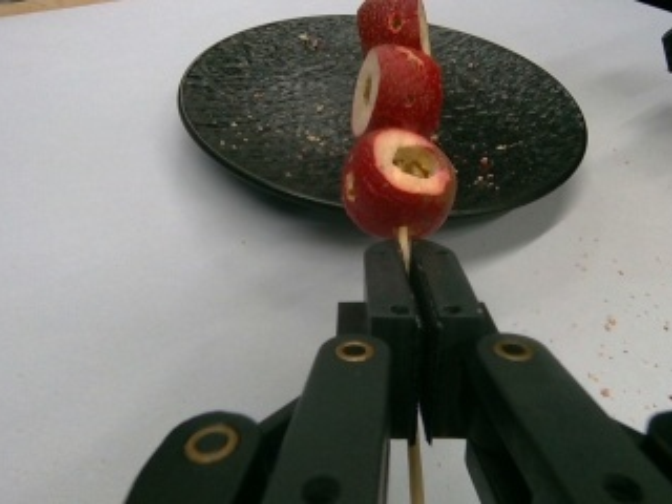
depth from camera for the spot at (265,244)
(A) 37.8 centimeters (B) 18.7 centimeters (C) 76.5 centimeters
B

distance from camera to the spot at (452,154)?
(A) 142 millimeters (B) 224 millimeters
B

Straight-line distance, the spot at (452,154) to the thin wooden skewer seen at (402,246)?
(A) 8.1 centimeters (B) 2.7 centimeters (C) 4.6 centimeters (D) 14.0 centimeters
D

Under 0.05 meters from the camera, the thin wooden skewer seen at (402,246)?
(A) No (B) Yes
A

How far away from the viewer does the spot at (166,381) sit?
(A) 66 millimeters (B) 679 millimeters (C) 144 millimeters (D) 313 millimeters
C

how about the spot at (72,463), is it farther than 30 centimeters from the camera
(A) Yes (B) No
B

